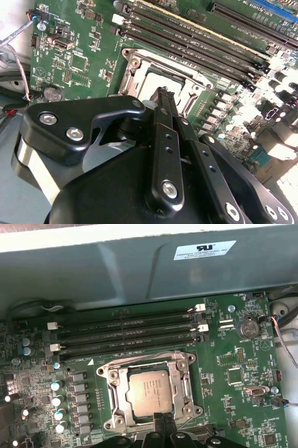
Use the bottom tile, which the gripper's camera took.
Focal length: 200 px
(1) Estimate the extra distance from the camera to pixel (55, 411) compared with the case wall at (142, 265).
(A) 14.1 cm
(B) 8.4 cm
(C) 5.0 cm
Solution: (B)
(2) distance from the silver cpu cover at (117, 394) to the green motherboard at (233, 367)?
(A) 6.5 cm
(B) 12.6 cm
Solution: (B)
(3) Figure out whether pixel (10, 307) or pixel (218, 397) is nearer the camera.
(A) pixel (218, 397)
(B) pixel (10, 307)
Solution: (B)
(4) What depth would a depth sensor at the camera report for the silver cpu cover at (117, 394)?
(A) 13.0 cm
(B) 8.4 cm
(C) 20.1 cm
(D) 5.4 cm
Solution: (C)
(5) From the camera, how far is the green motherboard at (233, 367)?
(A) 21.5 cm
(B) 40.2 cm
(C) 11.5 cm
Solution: (A)
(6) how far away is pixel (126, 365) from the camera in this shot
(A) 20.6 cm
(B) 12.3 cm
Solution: (A)
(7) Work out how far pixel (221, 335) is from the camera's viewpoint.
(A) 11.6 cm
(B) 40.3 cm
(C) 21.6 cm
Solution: (C)
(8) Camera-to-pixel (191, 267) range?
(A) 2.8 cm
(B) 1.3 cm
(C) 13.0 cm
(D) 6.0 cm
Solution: (C)
